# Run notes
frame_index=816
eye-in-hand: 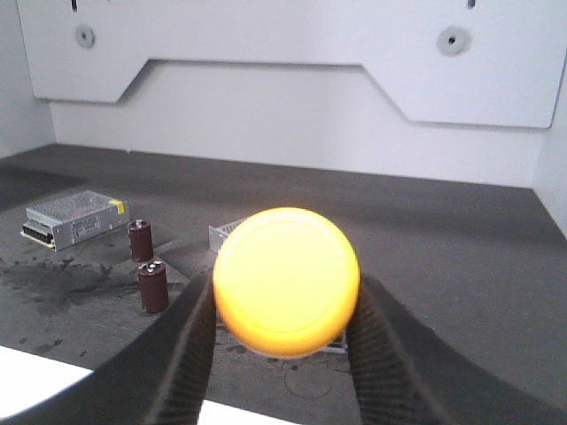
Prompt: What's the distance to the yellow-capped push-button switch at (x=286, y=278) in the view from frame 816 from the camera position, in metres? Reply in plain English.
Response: 0.11 meters from the camera.

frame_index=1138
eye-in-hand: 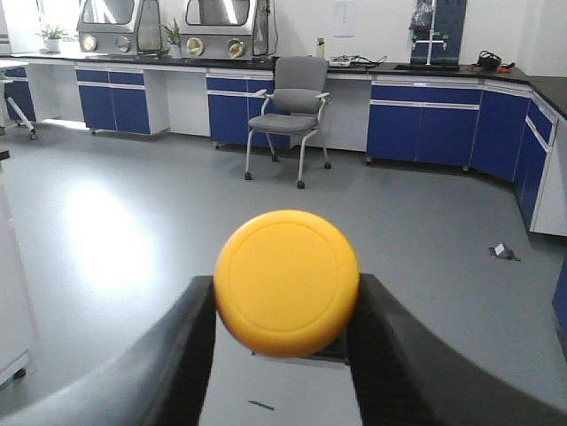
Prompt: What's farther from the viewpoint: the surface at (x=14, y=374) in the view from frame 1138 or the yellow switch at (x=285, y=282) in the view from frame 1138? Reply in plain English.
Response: The surface at (x=14, y=374) in the view from frame 1138 lies farther out.

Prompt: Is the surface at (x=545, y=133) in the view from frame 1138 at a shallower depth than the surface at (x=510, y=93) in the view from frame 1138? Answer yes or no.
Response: yes

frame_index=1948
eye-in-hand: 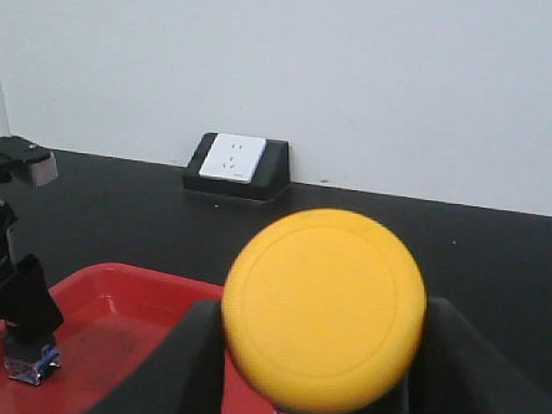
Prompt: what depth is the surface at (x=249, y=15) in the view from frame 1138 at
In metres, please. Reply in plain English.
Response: 3.79 meters, roughly.

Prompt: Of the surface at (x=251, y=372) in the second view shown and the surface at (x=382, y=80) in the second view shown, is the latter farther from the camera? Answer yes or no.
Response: yes

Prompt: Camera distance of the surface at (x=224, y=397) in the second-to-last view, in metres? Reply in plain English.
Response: 1.42 meters from the camera.

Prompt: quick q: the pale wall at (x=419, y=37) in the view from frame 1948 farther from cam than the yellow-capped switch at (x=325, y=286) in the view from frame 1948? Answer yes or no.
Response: yes

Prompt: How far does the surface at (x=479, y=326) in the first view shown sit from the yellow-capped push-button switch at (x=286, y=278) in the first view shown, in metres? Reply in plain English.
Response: Close to 0.44 meters.

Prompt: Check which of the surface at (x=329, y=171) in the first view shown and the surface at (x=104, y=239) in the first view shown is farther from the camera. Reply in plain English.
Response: The surface at (x=329, y=171) in the first view shown is more distant.

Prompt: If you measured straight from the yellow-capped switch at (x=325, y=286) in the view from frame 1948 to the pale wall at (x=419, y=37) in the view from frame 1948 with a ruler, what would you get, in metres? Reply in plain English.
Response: It's about 0.77 meters.

